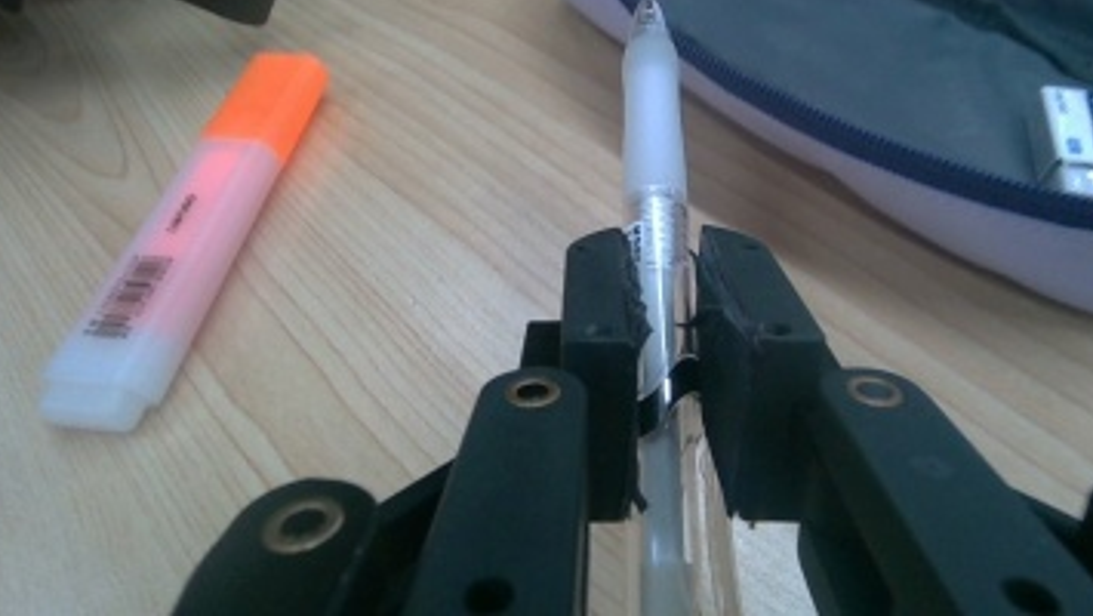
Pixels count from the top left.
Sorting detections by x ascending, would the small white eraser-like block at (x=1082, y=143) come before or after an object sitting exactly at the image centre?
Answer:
after
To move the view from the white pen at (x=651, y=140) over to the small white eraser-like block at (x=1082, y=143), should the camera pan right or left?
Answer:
right
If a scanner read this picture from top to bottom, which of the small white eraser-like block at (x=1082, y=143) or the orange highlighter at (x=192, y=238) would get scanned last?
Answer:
the orange highlighter
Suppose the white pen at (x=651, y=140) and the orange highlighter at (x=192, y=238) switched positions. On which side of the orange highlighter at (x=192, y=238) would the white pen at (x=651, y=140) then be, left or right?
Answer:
left
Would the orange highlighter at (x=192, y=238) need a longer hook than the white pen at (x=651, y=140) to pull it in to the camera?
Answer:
yes
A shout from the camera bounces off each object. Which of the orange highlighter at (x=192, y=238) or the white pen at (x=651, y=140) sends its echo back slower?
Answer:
the orange highlighter
